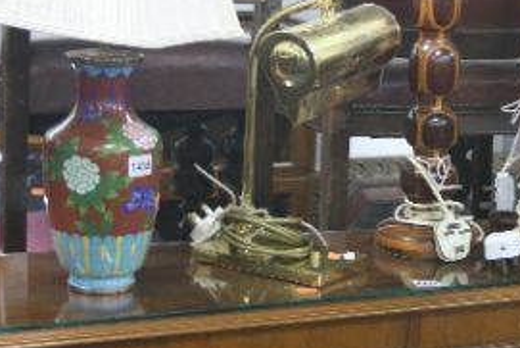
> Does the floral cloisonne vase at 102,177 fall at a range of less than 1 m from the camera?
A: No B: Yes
A
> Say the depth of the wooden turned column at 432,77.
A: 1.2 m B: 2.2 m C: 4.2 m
B
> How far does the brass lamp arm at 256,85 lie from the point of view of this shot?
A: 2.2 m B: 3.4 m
A
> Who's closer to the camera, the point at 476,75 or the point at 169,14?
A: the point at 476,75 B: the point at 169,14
B
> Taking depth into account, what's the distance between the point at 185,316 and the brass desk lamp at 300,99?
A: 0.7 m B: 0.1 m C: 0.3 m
C
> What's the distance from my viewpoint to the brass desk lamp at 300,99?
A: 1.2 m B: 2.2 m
B
